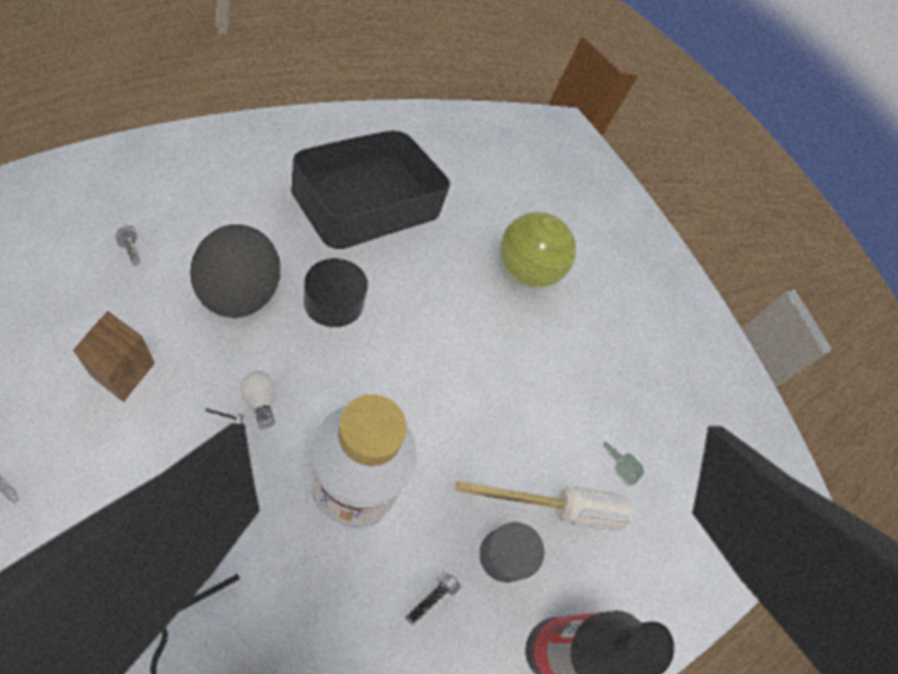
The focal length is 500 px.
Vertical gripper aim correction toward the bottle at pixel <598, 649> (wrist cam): Down
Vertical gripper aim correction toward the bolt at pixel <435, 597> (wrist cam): Down
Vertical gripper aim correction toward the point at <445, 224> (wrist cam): Up
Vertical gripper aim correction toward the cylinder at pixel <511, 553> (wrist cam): Down
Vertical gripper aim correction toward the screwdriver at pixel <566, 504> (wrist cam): Down
